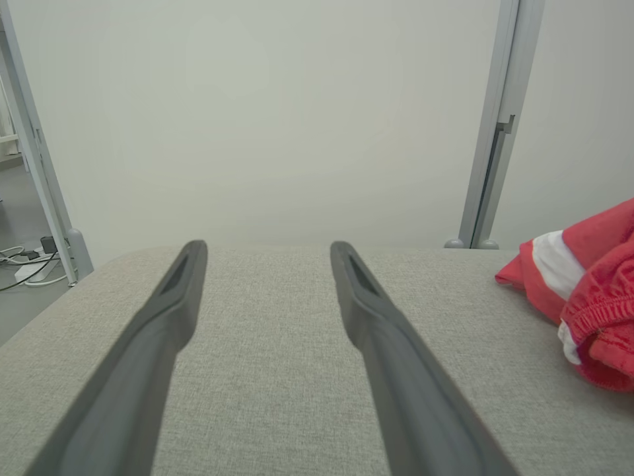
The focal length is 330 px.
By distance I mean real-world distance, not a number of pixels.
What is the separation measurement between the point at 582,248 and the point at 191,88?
2.192ft

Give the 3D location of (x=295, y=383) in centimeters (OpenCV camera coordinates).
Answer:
(-1.6, 11.1, 24.6)

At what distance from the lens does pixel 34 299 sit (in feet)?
3.032

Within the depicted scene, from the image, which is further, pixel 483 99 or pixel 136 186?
pixel 136 186

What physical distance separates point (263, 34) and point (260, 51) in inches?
1.18

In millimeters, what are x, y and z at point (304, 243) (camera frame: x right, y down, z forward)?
(-31, 14, 775)

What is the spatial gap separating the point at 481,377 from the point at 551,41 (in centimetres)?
62.3

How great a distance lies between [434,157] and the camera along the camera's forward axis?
0.676 meters

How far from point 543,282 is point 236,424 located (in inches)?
11.10

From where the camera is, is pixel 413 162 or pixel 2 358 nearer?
pixel 2 358

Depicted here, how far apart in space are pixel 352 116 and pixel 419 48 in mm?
162

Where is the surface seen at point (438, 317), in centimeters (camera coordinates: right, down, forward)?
(11.2, 7.4, 31.6)

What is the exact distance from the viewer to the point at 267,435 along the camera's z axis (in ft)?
0.694

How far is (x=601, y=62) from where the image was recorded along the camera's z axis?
1.936 feet

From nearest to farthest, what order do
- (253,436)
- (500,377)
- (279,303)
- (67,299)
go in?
(253,436) < (500,377) < (279,303) < (67,299)

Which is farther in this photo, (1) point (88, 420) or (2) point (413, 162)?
(2) point (413, 162)

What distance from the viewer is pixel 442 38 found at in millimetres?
583

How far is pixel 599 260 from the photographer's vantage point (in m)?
0.237

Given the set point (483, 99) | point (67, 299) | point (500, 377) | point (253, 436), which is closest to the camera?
point (253, 436)

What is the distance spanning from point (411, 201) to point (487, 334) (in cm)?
45.9

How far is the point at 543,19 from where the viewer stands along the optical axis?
1.855ft

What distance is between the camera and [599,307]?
0.229 meters

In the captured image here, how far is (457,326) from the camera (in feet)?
0.998
